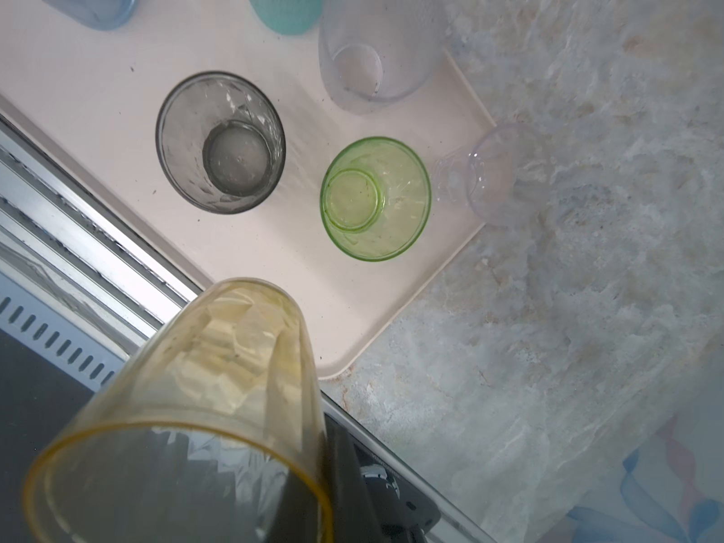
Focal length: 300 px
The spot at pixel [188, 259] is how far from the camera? 9.9 in.
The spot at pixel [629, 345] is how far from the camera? 15.7 in.
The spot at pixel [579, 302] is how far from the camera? 14.5 in.
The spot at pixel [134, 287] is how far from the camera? 9.8 in.
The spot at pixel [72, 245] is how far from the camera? 9.0 in.
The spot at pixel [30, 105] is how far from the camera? 7.9 in.
